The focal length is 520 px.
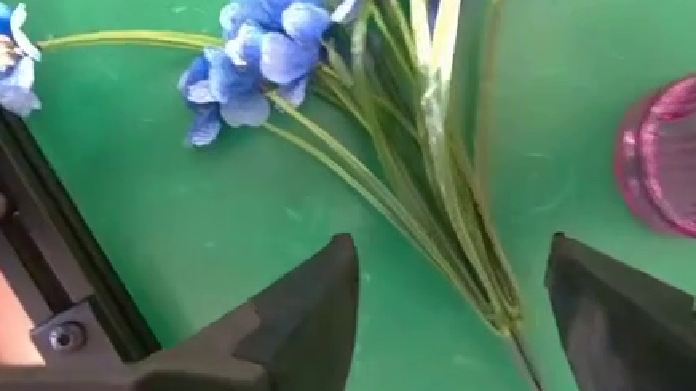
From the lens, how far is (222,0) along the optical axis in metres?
0.187

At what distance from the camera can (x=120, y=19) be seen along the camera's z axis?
0.618 feet

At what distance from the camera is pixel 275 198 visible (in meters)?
0.194

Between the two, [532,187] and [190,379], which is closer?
[190,379]

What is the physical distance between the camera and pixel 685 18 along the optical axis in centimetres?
19.0

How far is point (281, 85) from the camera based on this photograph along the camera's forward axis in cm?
17.6

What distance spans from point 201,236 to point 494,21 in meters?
0.134

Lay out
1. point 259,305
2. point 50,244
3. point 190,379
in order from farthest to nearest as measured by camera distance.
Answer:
1. point 50,244
2. point 259,305
3. point 190,379

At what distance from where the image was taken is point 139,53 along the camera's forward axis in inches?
7.60

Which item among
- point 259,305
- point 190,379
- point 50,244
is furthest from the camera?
point 50,244

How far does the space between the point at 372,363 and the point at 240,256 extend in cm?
6.3

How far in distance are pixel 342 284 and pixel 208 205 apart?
0.118m

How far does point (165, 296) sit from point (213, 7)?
10.4cm

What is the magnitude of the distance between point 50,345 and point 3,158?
6.0 centimetres

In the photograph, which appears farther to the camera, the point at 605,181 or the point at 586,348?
the point at 605,181

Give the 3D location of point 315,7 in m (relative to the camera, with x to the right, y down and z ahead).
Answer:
(-0.010, -0.060, 0.165)

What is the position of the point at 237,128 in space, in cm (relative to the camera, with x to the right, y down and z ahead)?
(-4.0, -2.5, 19.4)

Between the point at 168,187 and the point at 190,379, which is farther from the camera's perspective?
the point at 168,187

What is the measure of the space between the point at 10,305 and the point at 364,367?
0.123 metres

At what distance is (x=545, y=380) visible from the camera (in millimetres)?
190

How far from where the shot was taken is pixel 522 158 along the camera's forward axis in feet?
0.618

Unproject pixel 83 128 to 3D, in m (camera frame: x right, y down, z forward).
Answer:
(-0.093, -0.024, 0.194)

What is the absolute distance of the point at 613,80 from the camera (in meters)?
0.189
